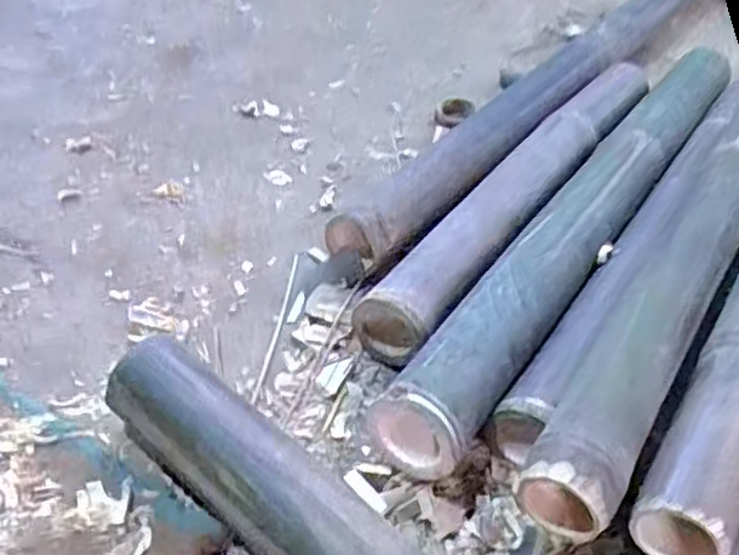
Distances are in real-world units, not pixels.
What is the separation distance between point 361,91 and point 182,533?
2.134 ft

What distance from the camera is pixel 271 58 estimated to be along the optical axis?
1.080 metres

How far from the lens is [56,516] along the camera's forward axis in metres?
0.577

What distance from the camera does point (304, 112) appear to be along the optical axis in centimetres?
99.2

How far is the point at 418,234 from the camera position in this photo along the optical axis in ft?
2.579

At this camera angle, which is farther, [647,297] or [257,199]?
[257,199]

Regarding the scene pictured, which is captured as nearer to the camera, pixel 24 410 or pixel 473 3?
pixel 24 410

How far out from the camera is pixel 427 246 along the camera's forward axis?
0.741 m

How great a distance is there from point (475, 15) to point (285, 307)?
71.0cm

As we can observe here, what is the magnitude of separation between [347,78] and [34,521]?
2.298 feet

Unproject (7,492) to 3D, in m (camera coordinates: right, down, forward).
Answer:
(-0.276, 0.164, 0.586)

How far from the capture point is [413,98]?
1028 mm

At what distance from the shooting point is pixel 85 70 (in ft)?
3.391

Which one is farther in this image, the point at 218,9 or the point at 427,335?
the point at 218,9

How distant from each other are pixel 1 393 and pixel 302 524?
0.301 metres

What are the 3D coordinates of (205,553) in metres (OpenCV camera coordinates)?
(-0.120, 0.201, 0.561)

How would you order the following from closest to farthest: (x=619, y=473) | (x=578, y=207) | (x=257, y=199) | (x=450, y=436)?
(x=619, y=473)
(x=450, y=436)
(x=578, y=207)
(x=257, y=199)

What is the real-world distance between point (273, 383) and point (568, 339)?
0.263 meters

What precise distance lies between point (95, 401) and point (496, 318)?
348 mm

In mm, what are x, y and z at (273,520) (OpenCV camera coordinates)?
(-67, 168, 532)

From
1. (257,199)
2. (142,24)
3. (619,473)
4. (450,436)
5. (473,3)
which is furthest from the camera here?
(473,3)

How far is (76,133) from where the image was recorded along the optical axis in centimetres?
90.5

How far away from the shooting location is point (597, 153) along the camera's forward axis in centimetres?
89.7
